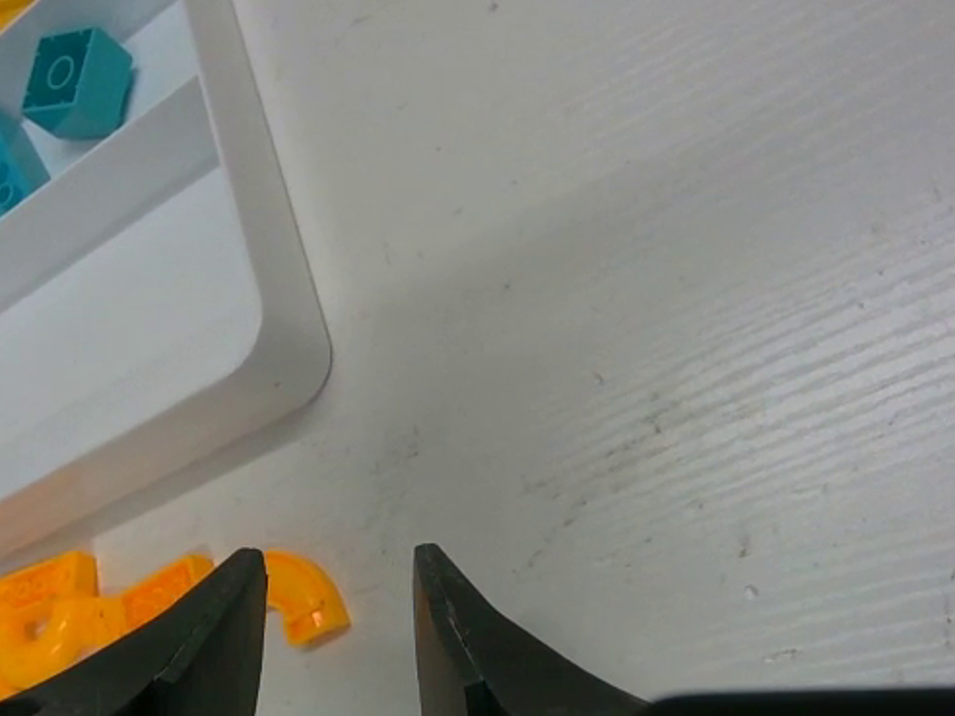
Operator: What's the fingertip-to-target distance if the target is the curved orange lego at x=303, y=592?
Robot: The fingertips are 68 millimeters from the curved orange lego at x=303, y=592.
